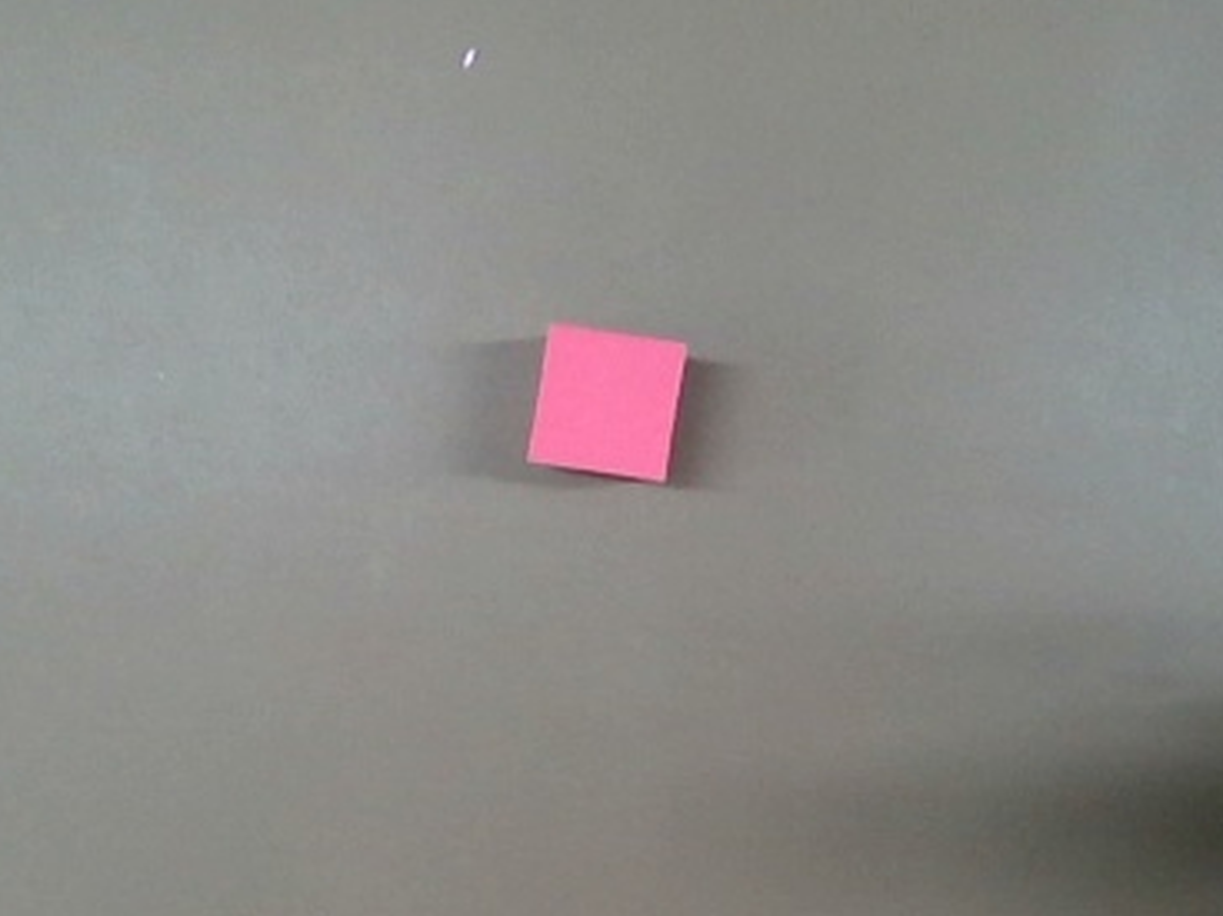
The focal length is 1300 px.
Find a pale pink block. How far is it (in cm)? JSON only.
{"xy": [611, 384], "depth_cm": 55.3}
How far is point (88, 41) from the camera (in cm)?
59.9
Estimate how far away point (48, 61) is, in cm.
60.0
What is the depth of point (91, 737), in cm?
63.7
